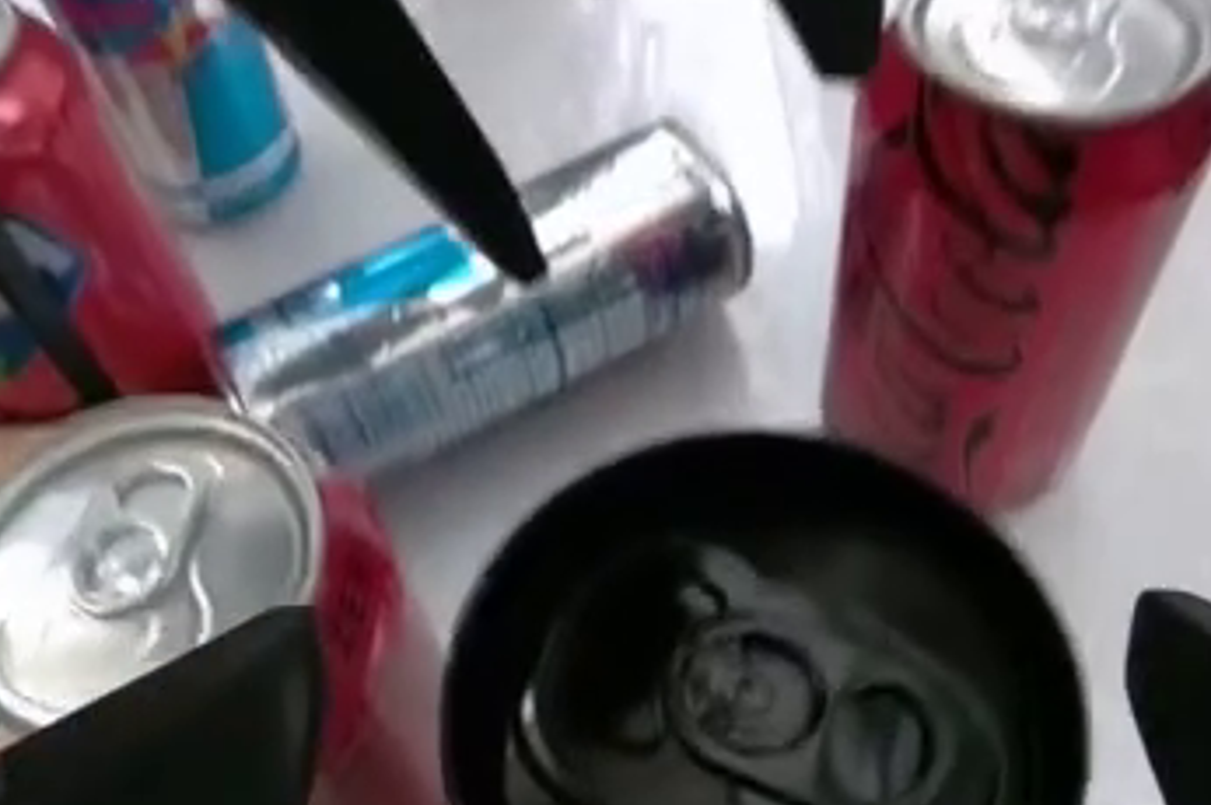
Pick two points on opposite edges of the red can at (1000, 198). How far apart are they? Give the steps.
True span ≈ 6.2 cm
Endpoints: (854, 135), (1158, 268)
Span in pixels = √((1158 - 854)² + (268 - 135)²) = 332 px
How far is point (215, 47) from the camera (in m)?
0.320
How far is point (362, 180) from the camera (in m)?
0.376
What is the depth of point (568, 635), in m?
0.140
